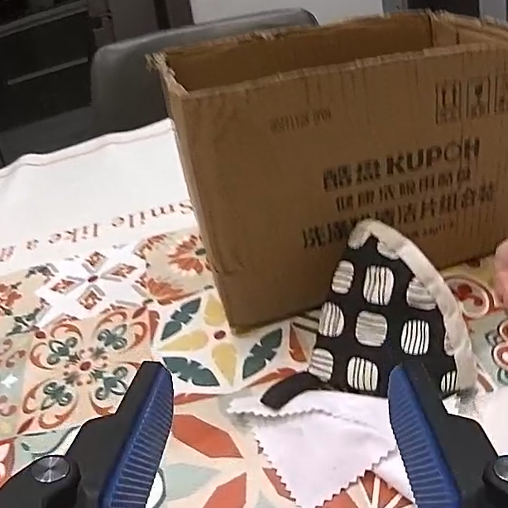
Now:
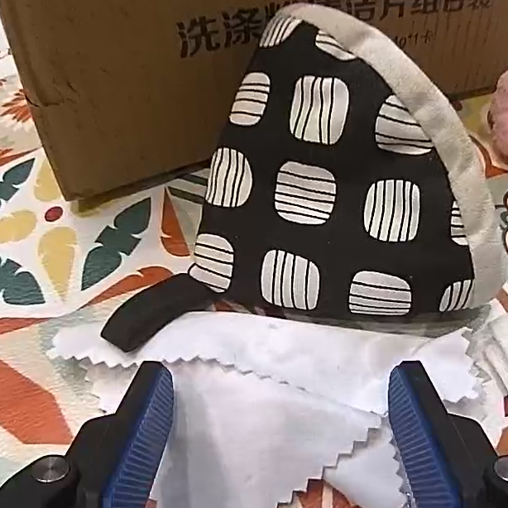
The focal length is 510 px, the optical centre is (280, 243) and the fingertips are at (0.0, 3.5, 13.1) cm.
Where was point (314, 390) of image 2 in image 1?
[372, 426]
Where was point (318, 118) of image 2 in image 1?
[377, 290]
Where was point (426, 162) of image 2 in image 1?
[433, 312]
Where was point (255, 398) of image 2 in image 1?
[340, 429]
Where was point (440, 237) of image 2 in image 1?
[440, 350]
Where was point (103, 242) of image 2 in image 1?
[254, 352]
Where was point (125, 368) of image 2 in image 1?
[272, 417]
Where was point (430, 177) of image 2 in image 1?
[435, 320]
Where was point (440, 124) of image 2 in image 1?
[438, 293]
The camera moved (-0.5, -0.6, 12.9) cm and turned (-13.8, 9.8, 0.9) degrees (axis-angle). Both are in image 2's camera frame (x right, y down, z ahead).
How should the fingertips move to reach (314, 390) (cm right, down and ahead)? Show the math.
Match in image 1: (372, 426)
Lens distortion: too large to triangulate
Depth ≈ 12.3 cm
Right of the camera ≈ 0.8 cm
Down from the camera ≈ 3.7 cm
Offset = (right, down, depth) - fingertips = (0.8, 3.7, 12.3) - (0.0, 3.5, 13.1) = (0.8, 0.2, -0.8) cm
If I closed now, would that point be between the fingertips? yes
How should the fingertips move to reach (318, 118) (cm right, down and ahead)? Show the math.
Match in image 1: (377, 290)
Lens distortion: too large to triangulate
Depth ≈ 13.2 cm
Right of the camera = (x - centre x) * depth / focal length = (318 - 280) * 13.2 / 510 = 1.0 cm
Down from the camera = (y - centre y) * depth / focal length = (118 - 243) * 13.2 / 510 = -3.2 cm
Offset = (right, down, depth) - fingertips = (1.0, -3.2, 13.2) - (0.0, 3.5, 13.1) = (1.0, -6.7, 0.1) cm
If I closed now, would that point be between the fingertips? no
